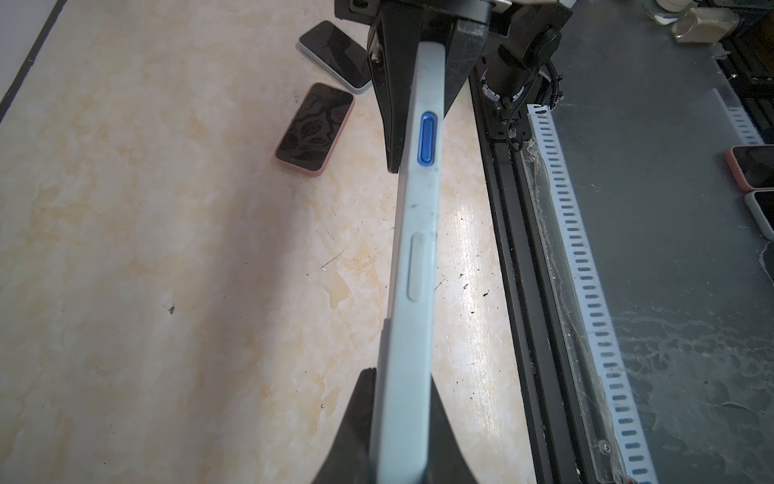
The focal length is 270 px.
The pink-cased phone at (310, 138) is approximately 8 centimeters in width.
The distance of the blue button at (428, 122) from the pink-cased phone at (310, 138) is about 36 centimeters.
